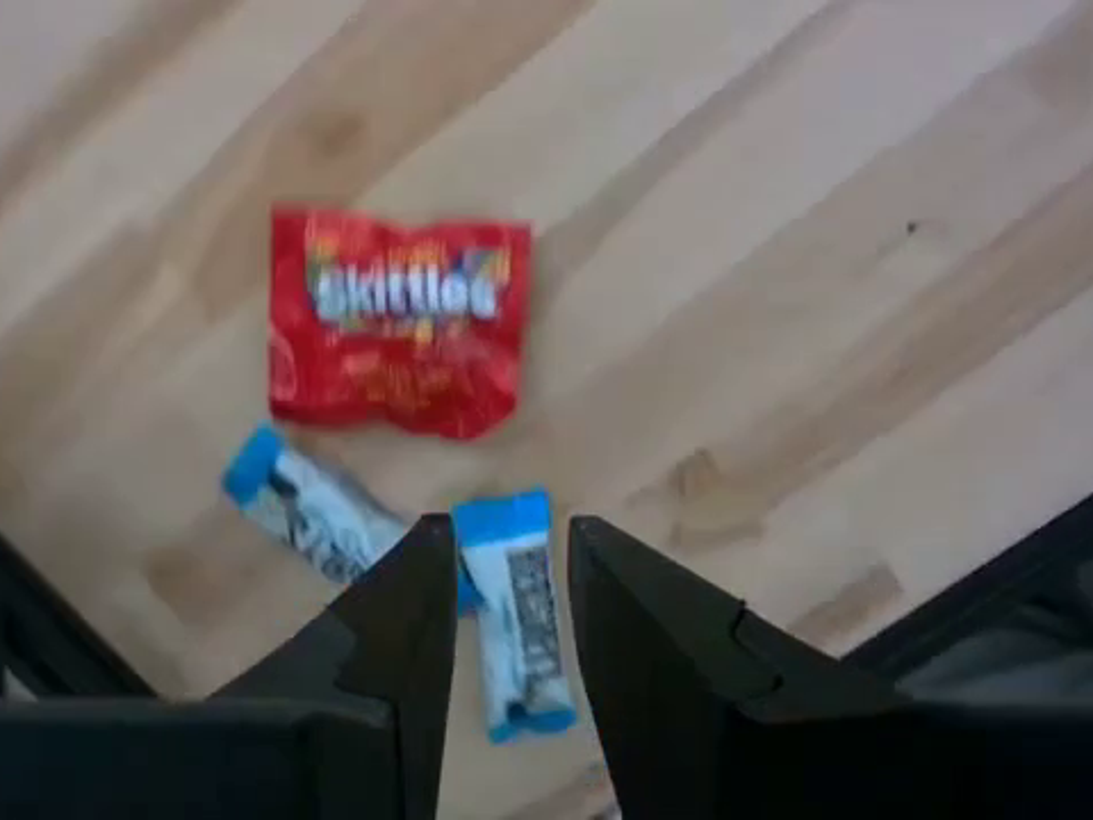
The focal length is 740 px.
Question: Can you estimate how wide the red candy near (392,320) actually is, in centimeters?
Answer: 8.2 centimeters.

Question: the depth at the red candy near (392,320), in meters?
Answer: 0.231 meters.

